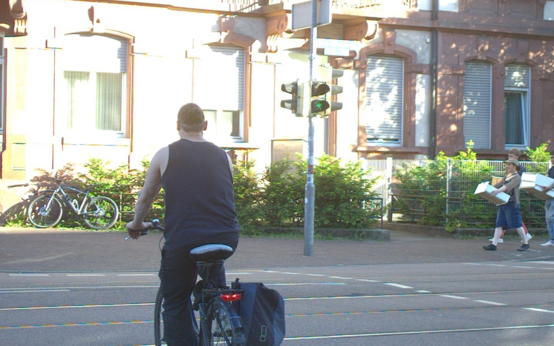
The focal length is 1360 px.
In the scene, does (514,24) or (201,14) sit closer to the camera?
(201,14)

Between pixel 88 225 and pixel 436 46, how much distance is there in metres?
9.53

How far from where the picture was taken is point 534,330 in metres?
12.6

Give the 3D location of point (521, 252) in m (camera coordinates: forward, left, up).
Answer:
(23.94, -4.30, -1.38)

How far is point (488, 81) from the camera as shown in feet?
104

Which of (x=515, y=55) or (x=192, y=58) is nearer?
(x=192, y=58)

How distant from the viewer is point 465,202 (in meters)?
26.5

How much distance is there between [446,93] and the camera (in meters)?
30.9

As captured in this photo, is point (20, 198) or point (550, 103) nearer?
point (20, 198)

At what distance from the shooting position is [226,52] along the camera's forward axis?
28653 mm

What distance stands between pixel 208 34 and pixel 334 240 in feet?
18.4

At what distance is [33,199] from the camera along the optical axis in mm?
26212

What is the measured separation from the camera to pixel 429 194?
27615 mm

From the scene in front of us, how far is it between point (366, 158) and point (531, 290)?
44.3 ft

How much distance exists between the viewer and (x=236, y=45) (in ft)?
94.2

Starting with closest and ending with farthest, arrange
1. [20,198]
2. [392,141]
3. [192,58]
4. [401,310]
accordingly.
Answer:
[401,310] → [20,198] → [192,58] → [392,141]

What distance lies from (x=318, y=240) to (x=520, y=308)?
8078mm

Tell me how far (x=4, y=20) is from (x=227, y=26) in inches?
186

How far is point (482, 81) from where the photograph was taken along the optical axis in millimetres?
31649

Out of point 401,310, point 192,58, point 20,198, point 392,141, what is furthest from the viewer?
point 392,141

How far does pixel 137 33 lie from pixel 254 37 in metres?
2.69

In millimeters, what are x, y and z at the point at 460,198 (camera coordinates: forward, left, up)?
(26524, -3583, -490)

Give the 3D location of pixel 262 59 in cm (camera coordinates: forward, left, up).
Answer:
(2884, 31, 238)
